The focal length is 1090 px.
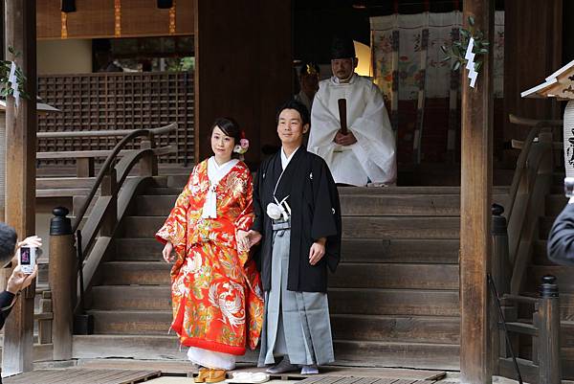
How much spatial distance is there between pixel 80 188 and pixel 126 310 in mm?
2242

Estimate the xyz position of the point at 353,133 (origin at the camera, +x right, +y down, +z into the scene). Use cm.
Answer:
(59, -52, 979)

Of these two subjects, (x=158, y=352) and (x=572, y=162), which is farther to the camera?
(x=158, y=352)

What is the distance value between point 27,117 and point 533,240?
3991mm

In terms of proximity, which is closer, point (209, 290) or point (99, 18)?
point (209, 290)

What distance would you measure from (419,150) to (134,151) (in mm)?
4450

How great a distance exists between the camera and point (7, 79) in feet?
25.7

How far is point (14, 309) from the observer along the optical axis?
7855 millimetres

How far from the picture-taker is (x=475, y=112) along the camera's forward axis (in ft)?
23.7

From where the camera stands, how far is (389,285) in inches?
335

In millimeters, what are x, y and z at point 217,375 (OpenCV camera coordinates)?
(-485, 1284, 7648)

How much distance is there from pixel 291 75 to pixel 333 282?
386cm

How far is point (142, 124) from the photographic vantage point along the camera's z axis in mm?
12891

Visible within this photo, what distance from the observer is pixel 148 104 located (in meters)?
12.9

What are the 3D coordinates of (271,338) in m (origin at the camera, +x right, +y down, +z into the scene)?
(-0.11, 1.04, 7.75)

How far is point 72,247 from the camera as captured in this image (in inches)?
336

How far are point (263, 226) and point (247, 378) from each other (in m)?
1.10

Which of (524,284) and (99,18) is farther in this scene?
(99,18)

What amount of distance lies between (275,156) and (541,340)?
230cm

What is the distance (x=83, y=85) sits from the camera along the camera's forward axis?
43.0 ft

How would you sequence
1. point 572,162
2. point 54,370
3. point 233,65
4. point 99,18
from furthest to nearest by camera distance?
point 99,18
point 233,65
point 54,370
point 572,162

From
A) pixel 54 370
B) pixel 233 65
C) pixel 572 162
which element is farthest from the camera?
pixel 233 65

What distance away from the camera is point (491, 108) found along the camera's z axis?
727cm
